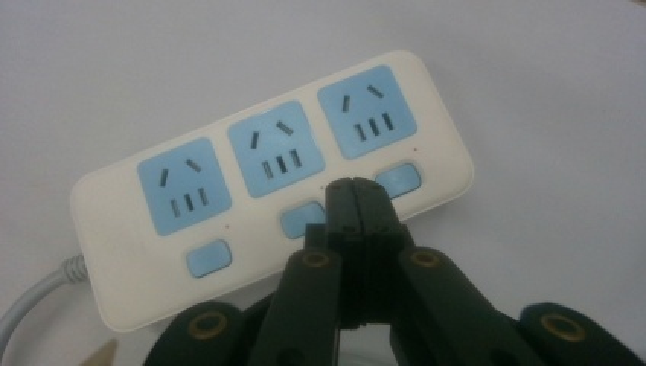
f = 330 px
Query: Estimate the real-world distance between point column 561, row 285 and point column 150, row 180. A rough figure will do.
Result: I'd say 19 centimeters.
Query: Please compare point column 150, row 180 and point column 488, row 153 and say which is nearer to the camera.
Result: Point column 150, row 180, it seems.
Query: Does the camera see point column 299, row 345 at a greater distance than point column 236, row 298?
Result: No
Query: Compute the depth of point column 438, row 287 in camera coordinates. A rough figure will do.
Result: Somewhere near 6 centimeters.
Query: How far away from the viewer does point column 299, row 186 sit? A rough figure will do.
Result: I'd say 14 centimeters.
